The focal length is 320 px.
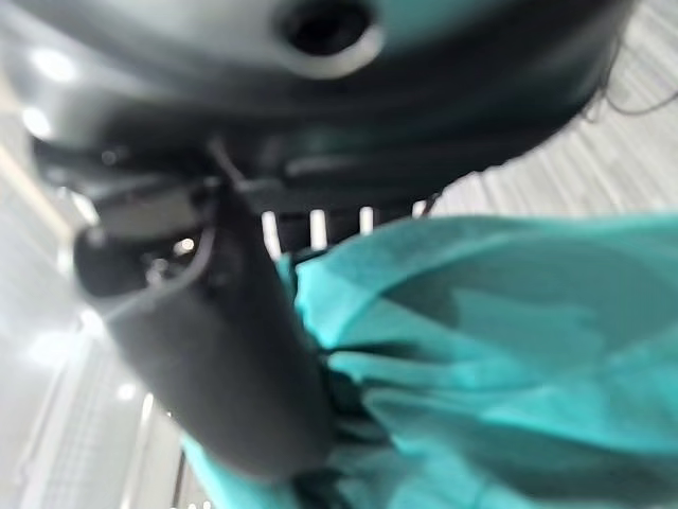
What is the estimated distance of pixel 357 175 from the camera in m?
0.070

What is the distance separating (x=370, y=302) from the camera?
0.331ft

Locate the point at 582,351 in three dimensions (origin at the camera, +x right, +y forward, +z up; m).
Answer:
(0.066, 0.087, -0.023)

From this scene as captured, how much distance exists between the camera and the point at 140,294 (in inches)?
2.60

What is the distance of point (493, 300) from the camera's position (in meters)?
0.096

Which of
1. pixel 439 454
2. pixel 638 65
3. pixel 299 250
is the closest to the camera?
pixel 439 454

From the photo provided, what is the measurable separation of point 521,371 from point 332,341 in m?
0.054

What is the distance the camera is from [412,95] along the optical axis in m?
0.057

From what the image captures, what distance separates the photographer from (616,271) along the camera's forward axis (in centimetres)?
9.5

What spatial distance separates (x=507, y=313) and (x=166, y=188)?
0.306ft

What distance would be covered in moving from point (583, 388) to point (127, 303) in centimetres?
11.0

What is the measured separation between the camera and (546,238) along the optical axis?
103 mm

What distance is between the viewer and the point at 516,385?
8.7 cm

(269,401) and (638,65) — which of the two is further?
(638,65)

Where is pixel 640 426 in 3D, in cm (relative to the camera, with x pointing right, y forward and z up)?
(7.3, 7.7, -3.9)

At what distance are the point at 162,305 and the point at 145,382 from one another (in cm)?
2.2

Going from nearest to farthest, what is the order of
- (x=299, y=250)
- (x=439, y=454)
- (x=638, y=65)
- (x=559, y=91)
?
1. (x=559, y=91)
2. (x=439, y=454)
3. (x=299, y=250)
4. (x=638, y=65)

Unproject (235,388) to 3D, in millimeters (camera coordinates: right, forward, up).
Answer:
(-24, 76, -29)

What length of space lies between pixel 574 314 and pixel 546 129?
0.053 metres

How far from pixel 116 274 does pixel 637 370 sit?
0.128 meters

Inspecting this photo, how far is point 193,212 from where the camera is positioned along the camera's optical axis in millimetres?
66

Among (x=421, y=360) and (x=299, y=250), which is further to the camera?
(x=299, y=250)

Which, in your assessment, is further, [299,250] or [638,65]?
[638,65]
